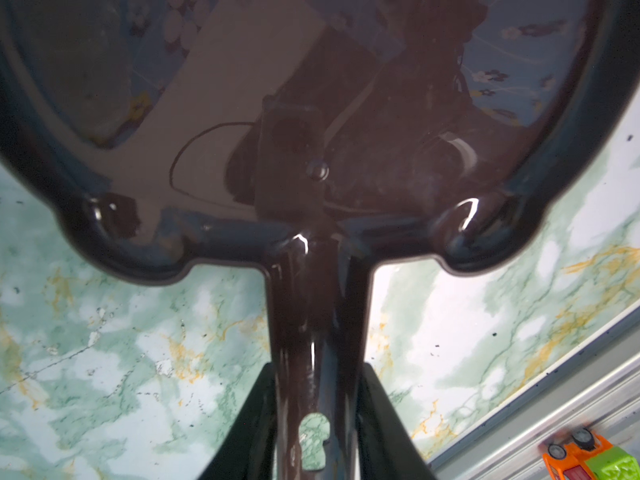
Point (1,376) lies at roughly 13.7 cm from the camera.
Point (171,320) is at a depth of 13.0 cm.
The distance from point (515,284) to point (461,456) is 17.7 cm.
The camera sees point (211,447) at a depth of 18.3 cm.
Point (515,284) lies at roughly 14.0 cm from the camera.
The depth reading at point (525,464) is 23.6 cm.
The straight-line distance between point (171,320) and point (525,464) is 29.6 cm.
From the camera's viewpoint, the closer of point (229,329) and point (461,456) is point (229,329).
